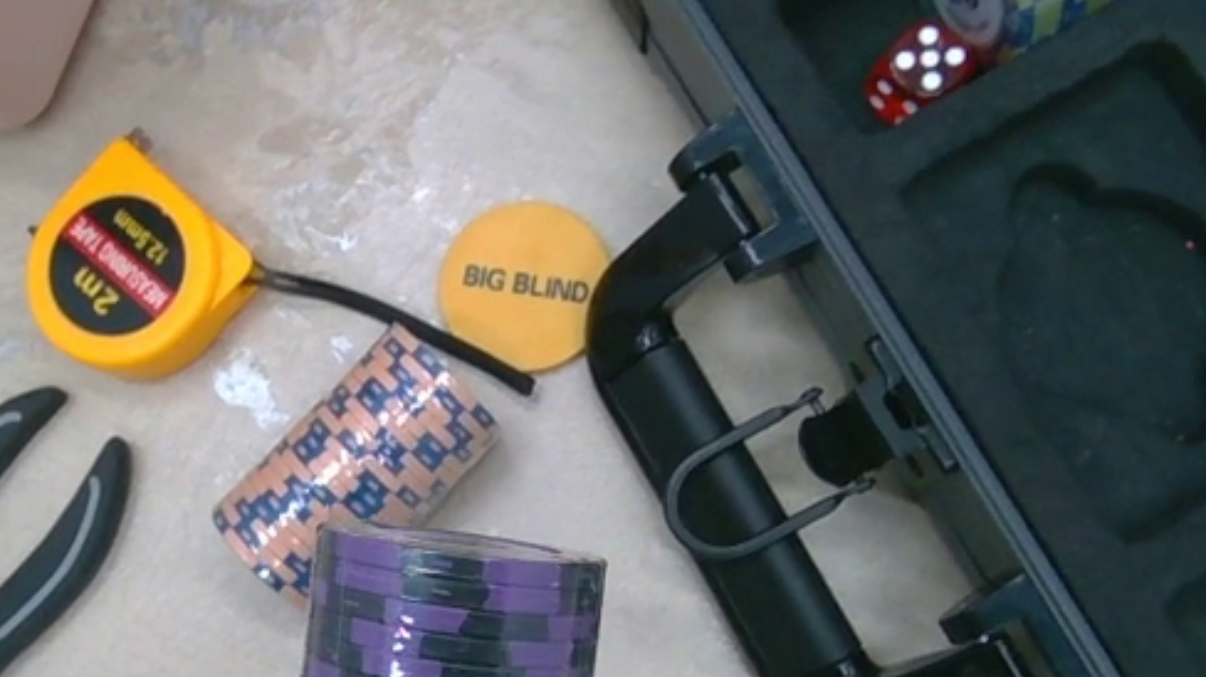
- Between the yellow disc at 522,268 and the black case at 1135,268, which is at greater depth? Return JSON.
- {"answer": "yellow disc"}
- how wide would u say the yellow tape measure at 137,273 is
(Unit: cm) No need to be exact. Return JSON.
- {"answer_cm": 6}
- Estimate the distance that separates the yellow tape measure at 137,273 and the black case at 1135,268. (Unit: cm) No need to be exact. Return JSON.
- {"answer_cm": 25}
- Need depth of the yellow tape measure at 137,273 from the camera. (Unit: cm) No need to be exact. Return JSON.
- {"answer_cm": 30}
